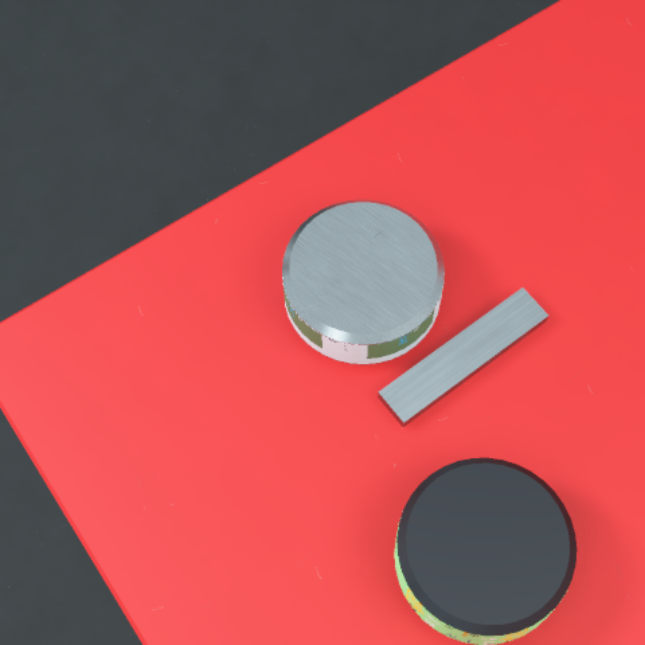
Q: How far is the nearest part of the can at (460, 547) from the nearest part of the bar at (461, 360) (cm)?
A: approximately 3.5 centimeters
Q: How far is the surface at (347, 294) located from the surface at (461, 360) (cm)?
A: approximately 7.1 centimeters
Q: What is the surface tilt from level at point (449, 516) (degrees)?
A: approximately 0°
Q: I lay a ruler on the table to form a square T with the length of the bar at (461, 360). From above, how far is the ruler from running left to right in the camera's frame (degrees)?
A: approximately 54°
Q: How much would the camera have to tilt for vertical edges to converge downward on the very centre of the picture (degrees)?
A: approximately 24°
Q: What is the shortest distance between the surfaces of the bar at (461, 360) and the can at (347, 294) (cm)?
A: approximately 0.9 centimeters
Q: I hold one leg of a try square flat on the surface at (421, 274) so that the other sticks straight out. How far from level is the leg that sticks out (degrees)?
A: approximately 90°
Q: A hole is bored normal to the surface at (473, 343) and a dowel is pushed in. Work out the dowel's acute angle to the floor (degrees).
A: approximately 90°
